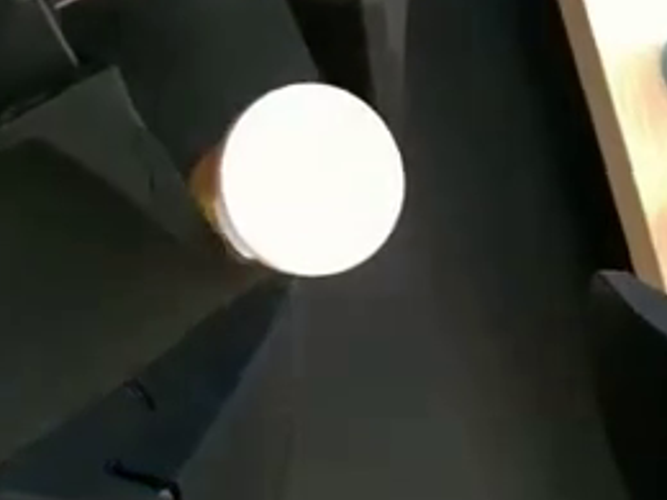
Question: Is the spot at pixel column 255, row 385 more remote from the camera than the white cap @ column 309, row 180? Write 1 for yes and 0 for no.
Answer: 0

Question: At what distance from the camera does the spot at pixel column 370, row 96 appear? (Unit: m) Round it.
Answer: Around 0.21 m.

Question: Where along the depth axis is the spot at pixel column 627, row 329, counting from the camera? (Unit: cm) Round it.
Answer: Around 9 cm.

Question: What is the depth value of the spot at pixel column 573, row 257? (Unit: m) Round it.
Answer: Around 0.29 m.

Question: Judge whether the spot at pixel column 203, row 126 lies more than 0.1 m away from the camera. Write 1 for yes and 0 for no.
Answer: 1

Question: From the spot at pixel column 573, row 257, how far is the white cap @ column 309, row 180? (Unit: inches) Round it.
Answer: Around 5 in.

